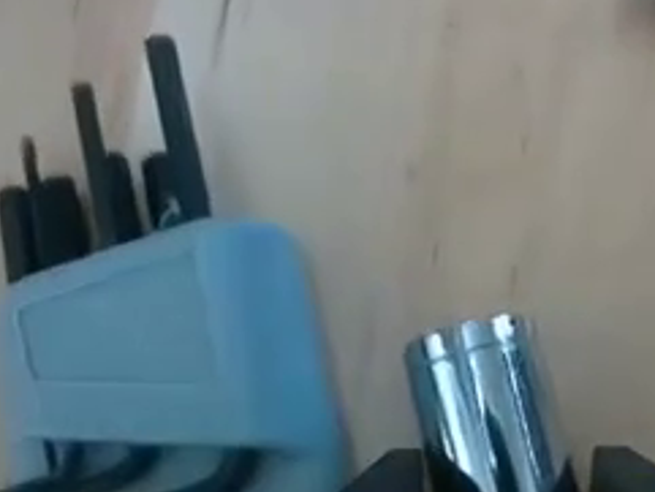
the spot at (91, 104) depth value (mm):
133
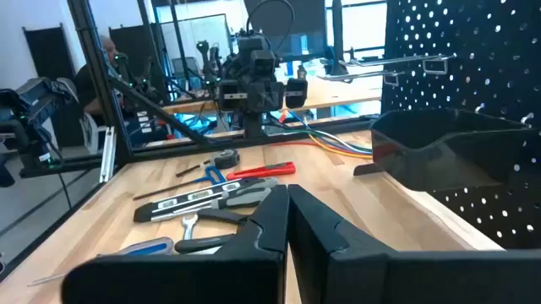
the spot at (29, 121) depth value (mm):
672
